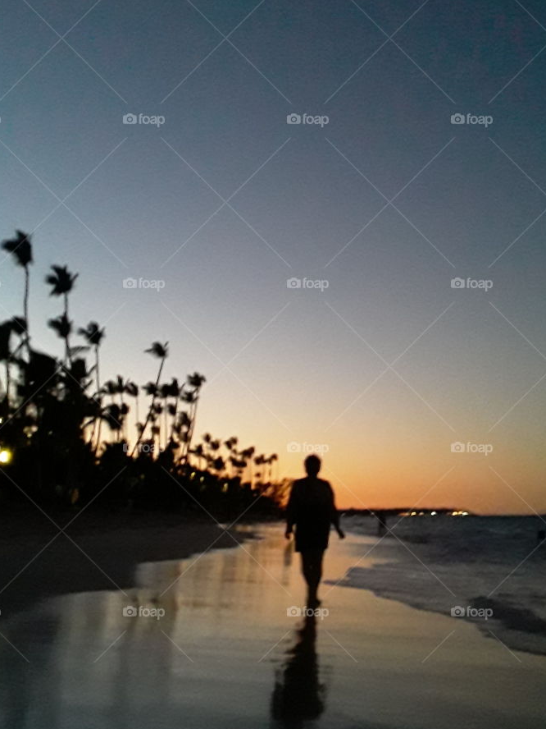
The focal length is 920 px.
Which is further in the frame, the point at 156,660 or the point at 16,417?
the point at 16,417

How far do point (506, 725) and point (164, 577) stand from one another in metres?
9.87

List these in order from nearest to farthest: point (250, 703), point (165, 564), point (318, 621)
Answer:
point (250, 703), point (318, 621), point (165, 564)

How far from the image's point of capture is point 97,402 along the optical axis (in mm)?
44176

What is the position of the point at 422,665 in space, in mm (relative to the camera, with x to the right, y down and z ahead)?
(1178, 2370, 7117)

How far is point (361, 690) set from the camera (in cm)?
599

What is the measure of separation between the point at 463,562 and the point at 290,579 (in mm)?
10129

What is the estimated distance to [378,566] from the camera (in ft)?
63.2

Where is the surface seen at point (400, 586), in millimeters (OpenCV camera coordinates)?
(2056, 3584, 14629)

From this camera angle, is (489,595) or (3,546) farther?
(3,546)

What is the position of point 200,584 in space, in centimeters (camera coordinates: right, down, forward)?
(-107, 323, 1338)

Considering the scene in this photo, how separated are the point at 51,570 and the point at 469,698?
9.90 metres

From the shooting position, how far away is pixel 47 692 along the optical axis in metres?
5.57

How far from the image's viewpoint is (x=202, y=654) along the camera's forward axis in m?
7.13

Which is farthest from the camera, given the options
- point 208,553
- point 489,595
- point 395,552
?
point 395,552

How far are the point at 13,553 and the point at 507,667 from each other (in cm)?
1256

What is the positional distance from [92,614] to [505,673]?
14.3ft

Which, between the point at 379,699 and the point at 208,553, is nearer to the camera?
the point at 379,699

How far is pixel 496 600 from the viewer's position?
13271mm

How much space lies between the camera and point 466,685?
20.9ft

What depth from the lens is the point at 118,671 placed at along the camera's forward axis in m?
6.35

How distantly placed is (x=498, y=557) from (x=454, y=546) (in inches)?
251

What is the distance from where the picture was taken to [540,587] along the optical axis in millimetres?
16198
